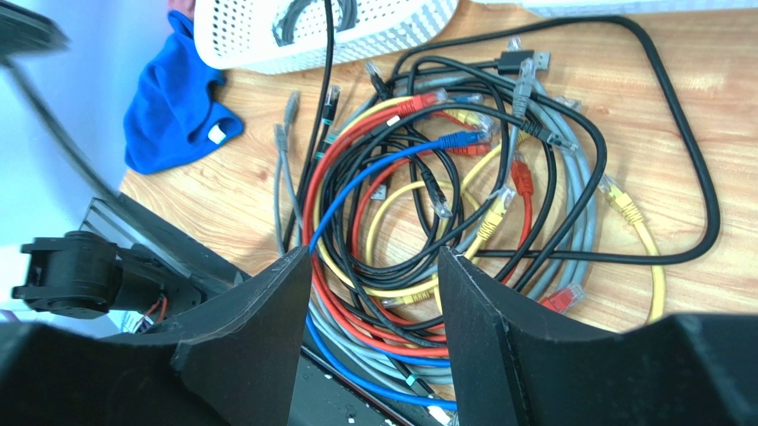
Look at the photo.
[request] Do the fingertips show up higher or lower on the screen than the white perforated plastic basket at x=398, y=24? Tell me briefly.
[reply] In the image, the fingertips appear lower than the white perforated plastic basket at x=398, y=24.
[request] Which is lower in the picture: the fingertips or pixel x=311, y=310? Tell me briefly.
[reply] In the picture, pixel x=311, y=310 appears lower than the fingertips.
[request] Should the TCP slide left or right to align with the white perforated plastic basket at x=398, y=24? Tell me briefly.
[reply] right
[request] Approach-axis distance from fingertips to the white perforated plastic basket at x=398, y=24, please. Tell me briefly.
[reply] Roughly 256 mm.
